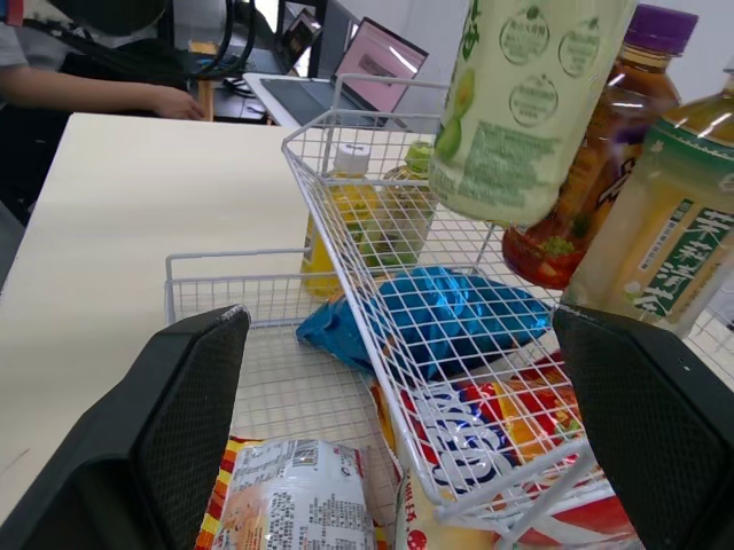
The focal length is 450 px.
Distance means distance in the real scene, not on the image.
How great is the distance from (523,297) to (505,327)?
0.100 feet

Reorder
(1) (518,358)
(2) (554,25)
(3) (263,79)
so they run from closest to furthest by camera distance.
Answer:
(2) (554,25), (1) (518,358), (3) (263,79)

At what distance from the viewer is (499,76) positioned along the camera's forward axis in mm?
164

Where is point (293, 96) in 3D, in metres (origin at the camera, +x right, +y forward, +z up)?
(-0.204, 1.194, 0.477)

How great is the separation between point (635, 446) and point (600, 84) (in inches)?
5.49

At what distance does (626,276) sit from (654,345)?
0.147 m

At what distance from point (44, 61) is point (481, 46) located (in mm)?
1178

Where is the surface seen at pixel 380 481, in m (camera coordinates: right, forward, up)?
(0.007, 0.297, -0.137)

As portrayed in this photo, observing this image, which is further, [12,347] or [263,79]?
[263,79]

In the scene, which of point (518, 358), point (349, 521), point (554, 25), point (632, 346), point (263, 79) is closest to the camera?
point (632, 346)

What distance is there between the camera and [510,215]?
184 millimetres

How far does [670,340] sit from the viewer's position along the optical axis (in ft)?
0.241

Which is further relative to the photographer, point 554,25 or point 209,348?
point 554,25

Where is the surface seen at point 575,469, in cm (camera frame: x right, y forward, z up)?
(5.5, 12.0, -5.2)

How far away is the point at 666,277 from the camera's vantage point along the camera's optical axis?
0.191 m

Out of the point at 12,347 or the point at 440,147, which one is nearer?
the point at 440,147

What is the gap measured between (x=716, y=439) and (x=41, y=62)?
1.288 metres

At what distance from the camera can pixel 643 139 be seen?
0.703 feet

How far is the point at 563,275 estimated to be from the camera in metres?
0.263

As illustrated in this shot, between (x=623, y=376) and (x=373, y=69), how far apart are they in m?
1.263

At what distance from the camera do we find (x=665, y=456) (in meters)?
0.066

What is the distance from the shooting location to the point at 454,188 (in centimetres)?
19.2

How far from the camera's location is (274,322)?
39.3 cm
